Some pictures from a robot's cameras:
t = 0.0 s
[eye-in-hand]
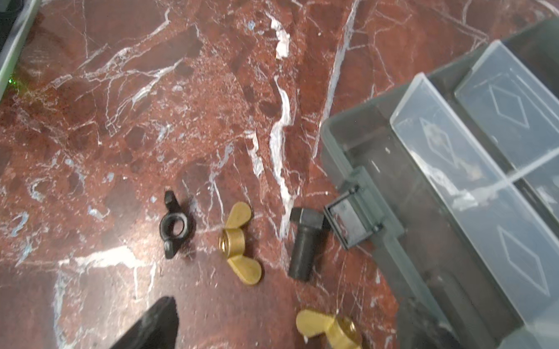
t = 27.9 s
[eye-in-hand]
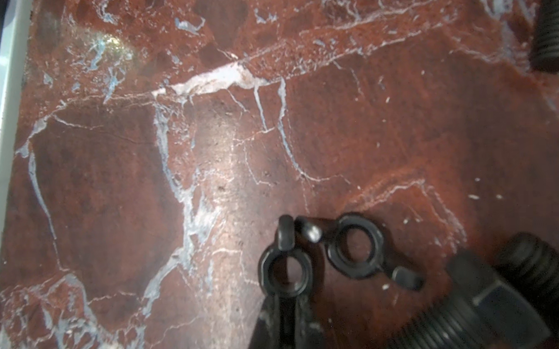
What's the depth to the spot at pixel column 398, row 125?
10.4 cm
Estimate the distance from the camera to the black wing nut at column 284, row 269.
10.9 cm
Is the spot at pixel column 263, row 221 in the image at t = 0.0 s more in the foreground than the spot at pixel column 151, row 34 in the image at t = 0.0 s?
Yes
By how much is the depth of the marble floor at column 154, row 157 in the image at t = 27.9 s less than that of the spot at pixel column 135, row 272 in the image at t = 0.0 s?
6.2 cm
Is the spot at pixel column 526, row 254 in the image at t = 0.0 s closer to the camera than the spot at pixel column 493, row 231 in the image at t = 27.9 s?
No
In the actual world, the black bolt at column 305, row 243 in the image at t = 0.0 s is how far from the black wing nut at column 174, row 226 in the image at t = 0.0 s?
9.1 cm
